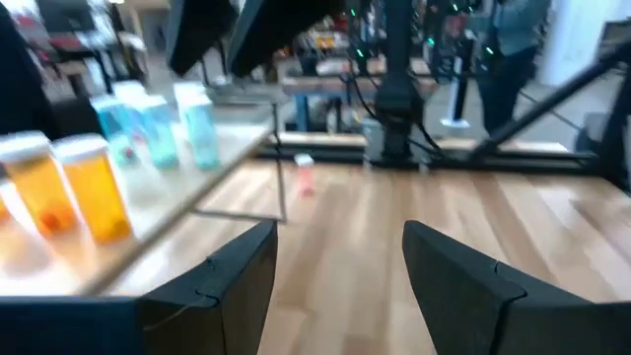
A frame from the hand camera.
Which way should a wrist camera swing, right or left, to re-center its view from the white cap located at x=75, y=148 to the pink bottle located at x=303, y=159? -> Right.
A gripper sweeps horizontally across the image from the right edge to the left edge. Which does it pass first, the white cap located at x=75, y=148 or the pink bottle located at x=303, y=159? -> The pink bottle.
